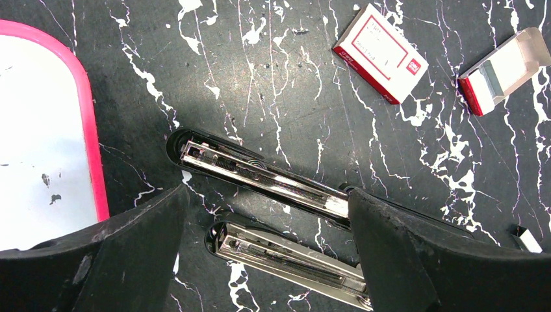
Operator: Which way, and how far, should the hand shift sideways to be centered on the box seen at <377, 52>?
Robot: right by 3.2 in
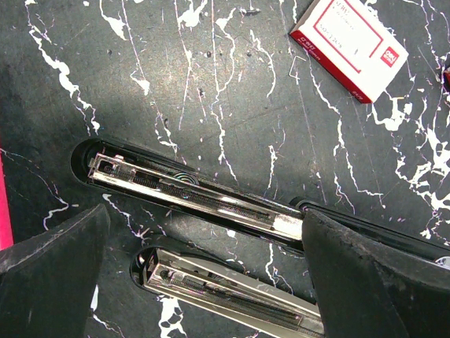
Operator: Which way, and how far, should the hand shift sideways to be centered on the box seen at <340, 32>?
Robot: right by 3.2 in
